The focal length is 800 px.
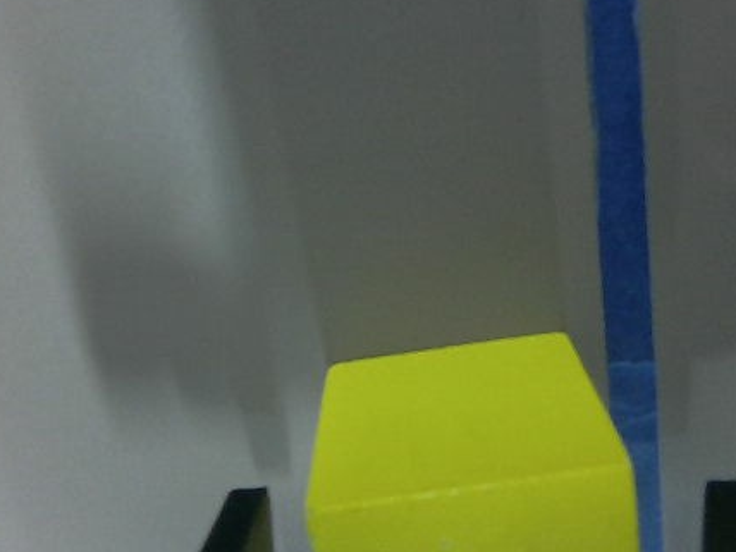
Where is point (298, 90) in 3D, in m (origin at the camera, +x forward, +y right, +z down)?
(0.150, -0.013, -0.035)

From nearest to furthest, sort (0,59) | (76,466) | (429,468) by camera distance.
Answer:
(429,468), (0,59), (76,466)

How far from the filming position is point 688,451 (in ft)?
0.570

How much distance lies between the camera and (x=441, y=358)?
0.534 ft

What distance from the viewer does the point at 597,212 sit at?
15.6cm

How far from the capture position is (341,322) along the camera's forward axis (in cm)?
16.6

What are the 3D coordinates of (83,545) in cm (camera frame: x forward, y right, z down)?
(18.6, -6.3, 6.0)

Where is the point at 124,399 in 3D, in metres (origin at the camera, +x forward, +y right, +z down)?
(0.173, -0.051, 0.026)

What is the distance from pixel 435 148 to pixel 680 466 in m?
0.090

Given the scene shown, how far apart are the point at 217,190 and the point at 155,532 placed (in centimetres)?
8.0

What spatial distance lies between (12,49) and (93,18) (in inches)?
0.64

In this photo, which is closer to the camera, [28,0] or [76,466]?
[28,0]

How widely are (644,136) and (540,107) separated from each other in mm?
21

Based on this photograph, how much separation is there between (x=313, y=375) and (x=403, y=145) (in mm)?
52

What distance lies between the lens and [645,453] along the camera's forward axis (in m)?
0.174

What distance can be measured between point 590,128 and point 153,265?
90 mm

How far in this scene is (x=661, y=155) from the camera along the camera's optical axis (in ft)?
0.497

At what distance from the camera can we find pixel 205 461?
0.178 metres

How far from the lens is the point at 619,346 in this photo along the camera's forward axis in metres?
0.166

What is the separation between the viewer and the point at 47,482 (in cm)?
18.0

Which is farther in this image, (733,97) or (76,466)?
(76,466)

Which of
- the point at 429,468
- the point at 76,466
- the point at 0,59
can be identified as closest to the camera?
the point at 429,468

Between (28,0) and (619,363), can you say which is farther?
(619,363)
